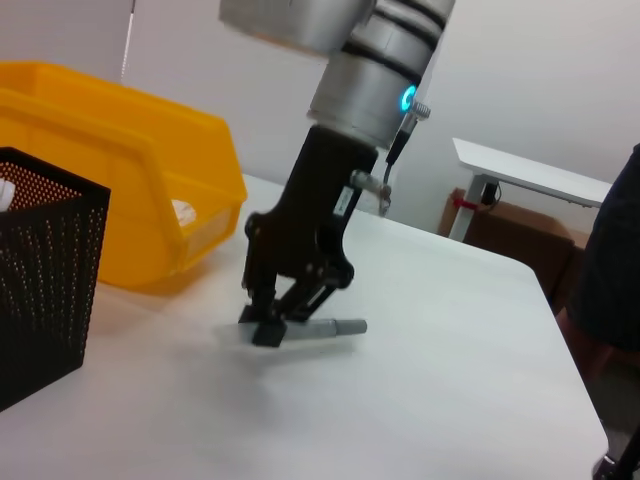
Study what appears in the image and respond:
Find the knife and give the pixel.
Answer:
[330, 327]

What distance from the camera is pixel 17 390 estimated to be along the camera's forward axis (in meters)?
0.307

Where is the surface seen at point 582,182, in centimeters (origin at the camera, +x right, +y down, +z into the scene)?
(94.7, -21.3, 216.4)

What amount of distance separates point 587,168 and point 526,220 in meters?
0.442

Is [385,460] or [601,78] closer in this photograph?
[385,460]

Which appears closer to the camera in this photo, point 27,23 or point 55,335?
point 55,335

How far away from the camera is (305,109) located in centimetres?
82.3

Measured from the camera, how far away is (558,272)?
8.200 feet

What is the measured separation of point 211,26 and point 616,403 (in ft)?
6.787

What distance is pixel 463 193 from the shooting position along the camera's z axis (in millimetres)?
2700

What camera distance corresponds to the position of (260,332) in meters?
0.373

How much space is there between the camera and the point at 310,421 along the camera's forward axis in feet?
1.181

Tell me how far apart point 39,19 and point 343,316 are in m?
0.463

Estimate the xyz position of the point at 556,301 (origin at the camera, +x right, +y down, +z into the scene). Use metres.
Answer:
(1.006, 0.244, 2.542)

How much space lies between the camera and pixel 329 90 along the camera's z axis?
33.9cm

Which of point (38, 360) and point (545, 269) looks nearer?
point (38, 360)

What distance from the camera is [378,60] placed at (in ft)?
1.071

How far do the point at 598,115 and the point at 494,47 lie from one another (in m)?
0.542
